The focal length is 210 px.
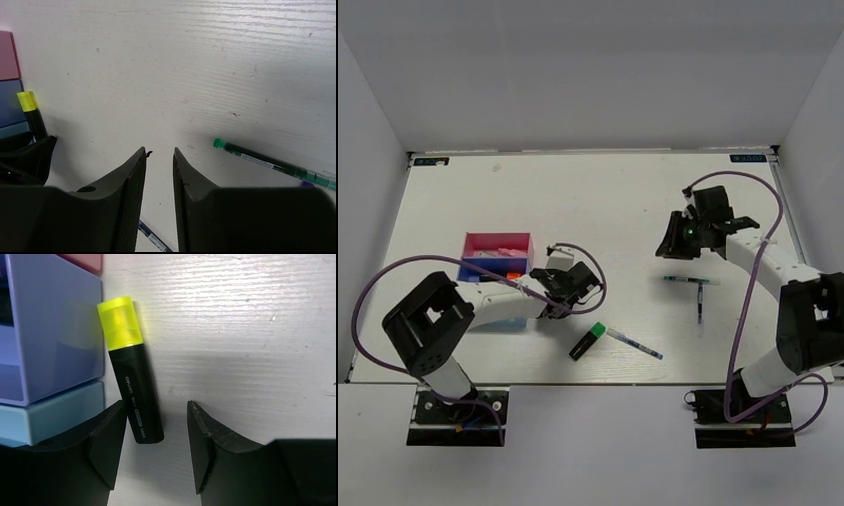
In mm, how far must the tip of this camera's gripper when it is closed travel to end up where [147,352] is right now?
39

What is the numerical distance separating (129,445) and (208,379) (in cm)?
8.6

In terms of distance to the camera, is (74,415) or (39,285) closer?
(39,285)

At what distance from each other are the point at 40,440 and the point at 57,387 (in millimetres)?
28

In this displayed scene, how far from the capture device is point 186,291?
13.5 centimetres

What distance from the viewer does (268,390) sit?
0.137 m

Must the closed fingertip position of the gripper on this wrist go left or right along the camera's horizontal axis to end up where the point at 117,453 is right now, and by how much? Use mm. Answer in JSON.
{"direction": "left", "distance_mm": 22}

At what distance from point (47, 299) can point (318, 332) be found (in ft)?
0.498

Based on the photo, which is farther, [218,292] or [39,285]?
[218,292]

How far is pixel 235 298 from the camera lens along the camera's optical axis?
5.09 inches

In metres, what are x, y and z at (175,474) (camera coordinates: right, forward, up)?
(0.009, 0.168, -0.076)

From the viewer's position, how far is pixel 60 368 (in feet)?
0.361

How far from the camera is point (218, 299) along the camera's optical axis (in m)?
0.132

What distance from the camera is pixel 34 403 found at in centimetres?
10.1

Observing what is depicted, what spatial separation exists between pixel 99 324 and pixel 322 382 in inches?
5.96

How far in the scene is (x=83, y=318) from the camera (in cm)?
12.6

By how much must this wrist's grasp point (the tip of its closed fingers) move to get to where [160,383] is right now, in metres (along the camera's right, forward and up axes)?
(0.003, 0.004, 0.015)

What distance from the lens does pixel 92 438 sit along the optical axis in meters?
0.082

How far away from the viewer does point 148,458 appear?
6.73 inches

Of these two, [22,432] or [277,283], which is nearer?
[22,432]

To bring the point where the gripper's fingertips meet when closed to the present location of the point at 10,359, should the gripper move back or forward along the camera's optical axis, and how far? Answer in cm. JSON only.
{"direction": "forward", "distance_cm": 3.0}

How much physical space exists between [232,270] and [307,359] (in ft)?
0.239

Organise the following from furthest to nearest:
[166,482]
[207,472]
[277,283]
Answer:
1. [166,482]
2. [277,283]
3. [207,472]

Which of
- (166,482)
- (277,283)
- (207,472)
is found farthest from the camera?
(166,482)

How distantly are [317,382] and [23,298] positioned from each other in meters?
0.166

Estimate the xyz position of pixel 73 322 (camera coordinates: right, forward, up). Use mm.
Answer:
(-52, 117, 34)

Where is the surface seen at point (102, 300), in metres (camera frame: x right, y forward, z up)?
(-0.044, 0.149, 0.059)
